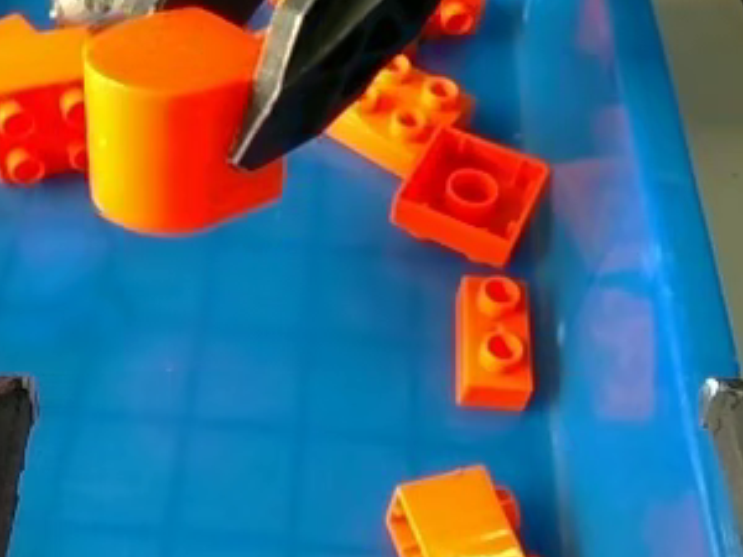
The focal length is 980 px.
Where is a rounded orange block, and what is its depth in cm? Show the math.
Position in the image: (169, 73)
Edge pixels: (154, 16), (197, 229)
Span in pixels = √((197 − 154)² + (229 − 16)²) = 217 px
Real span ≈ 4.1 cm
Depth = focal length × real span / span in pixels = 980 × 4.1 / 217 = 18.5 cm
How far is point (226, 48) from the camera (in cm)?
17.9
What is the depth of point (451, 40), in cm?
28.2
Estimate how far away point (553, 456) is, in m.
0.205
